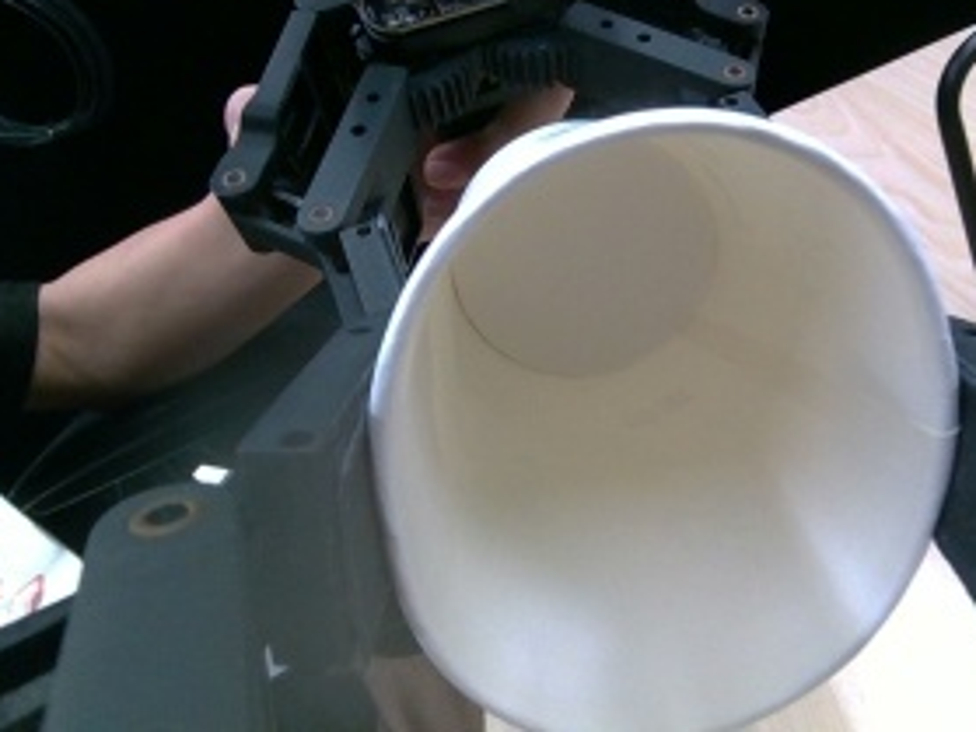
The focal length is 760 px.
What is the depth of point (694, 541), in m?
0.103
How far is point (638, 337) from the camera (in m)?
0.146
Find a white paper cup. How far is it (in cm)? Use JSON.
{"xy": [666, 394], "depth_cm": 13.3}
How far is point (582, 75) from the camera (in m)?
0.183
